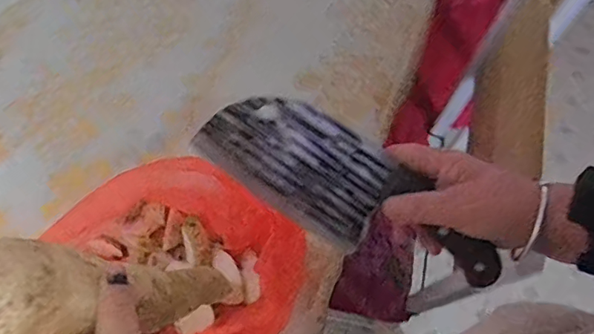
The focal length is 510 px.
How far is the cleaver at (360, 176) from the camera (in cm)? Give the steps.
Edges: (220, 109), (495, 282)
Real size ≈ 24.2 cm
Size in pixels = √((495 − 220)² + (282 − 109)²) = 325 px
Distance from the camera = focal length × real size ÷ size in pixels = 510 × 24.2 ÷ 325 = 38.0 cm
